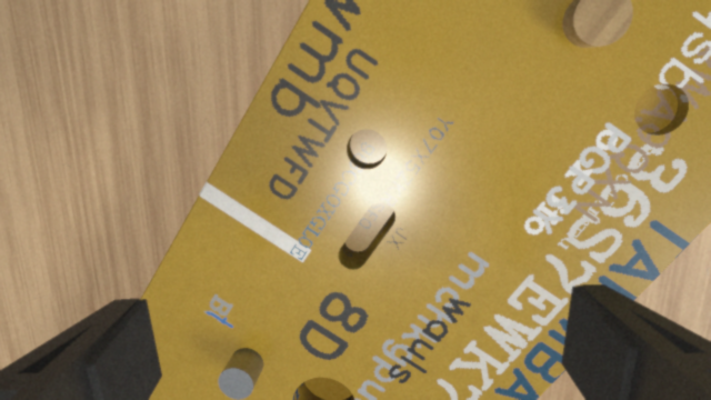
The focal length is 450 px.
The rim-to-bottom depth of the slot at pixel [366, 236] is 1.3cm.
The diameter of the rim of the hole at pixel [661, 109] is 1.1cm.
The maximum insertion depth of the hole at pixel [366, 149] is 0.8cm.
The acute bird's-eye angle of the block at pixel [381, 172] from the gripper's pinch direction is 55°.
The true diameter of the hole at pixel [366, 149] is 1.0cm.
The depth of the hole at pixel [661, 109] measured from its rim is 0.4cm.
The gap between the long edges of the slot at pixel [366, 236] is 0.7cm.
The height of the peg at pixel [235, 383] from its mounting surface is 0.9cm.
